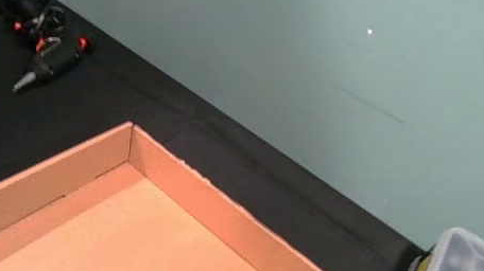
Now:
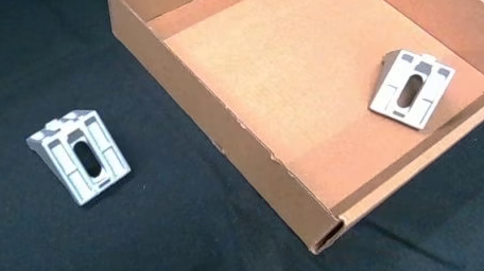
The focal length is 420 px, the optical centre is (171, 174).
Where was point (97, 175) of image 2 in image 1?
out of view
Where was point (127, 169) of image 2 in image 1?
out of view
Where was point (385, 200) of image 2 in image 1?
out of view
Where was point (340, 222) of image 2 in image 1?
out of view
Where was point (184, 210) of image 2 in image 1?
out of view
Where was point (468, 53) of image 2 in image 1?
out of view
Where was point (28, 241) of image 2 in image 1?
out of view
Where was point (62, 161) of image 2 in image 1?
out of view
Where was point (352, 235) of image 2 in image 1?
out of view
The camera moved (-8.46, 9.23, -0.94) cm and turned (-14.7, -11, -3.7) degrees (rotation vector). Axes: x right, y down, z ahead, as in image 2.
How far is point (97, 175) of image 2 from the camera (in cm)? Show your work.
Match in image 1: out of view, so can't triangulate
Depth by eye ≈ 22.9 cm
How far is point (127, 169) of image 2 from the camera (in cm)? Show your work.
Match in image 1: out of view, so can't triangulate
Depth by eye ≈ 23.3 cm
